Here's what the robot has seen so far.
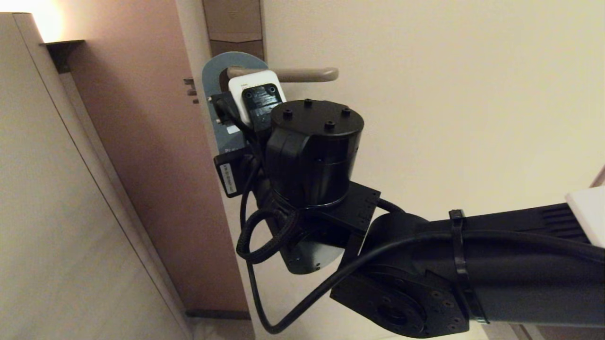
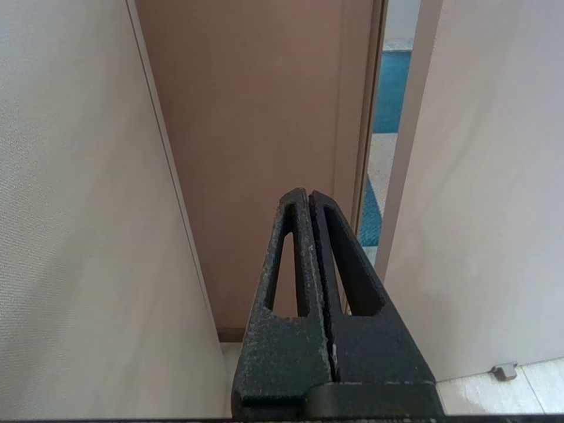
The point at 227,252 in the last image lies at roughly 34.0 in from the camera.
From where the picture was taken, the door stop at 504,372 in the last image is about 31.5 in away.
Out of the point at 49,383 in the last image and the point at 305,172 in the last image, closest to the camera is the point at 49,383 in the last image.
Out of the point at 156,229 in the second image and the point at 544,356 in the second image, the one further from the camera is the point at 544,356 in the second image.
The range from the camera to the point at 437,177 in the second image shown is 21.5 in.
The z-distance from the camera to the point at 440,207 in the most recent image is 22.6 in.
